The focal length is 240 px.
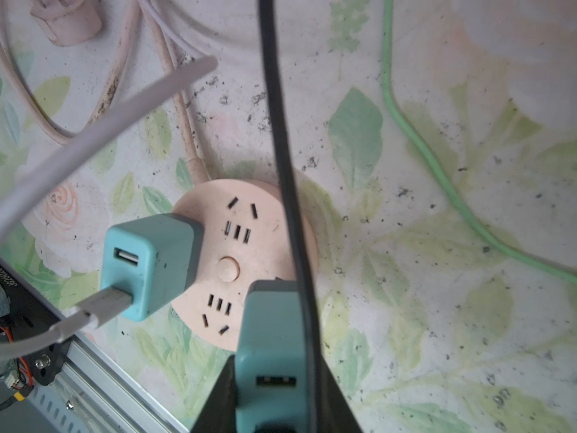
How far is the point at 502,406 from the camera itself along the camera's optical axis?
14.5cm

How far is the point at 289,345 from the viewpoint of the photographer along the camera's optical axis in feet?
0.242

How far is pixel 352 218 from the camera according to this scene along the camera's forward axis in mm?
152

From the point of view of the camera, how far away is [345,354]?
16.2cm

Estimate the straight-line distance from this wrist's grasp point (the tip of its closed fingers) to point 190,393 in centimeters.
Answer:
15.5

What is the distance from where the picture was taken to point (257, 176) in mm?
162

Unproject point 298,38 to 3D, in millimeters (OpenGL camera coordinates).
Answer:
(5, 97, -148)

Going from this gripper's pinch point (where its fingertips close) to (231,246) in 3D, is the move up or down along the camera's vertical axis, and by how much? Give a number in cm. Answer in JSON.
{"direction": "up", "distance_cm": 3.8}

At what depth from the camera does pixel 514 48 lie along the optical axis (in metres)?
0.128

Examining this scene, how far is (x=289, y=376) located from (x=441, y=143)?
0.134 m

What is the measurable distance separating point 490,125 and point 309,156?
9.3cm

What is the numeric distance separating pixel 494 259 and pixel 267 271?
12.5 cm

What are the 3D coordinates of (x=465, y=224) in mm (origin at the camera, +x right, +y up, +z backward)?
(97, -5, -139)

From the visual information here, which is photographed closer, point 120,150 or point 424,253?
point 424,253

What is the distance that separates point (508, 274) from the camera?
137 mm

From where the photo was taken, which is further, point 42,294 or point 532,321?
point 42,294

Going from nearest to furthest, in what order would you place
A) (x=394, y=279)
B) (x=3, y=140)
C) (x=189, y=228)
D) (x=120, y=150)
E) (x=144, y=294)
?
(x=144, y=294)
(x=189, y=228)
(x=394, y=279)
(x=120, y=150)
(x=3, y=140)

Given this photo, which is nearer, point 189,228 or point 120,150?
point 189,228

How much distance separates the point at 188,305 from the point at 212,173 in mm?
85

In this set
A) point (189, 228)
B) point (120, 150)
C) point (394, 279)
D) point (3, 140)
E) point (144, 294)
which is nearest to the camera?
point (144, 294)

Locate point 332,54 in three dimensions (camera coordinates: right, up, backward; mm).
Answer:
(25, 86, -145)

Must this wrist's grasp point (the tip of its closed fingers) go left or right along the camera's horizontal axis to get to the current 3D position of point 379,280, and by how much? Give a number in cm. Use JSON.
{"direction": "right", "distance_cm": 6.3}

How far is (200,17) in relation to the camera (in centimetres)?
16.0

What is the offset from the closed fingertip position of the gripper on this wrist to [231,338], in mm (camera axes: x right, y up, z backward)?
(-30, -17, -55)

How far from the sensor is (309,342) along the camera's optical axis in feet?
0.235

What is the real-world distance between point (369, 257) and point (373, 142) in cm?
6.4

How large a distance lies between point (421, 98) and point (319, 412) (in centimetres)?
14.6
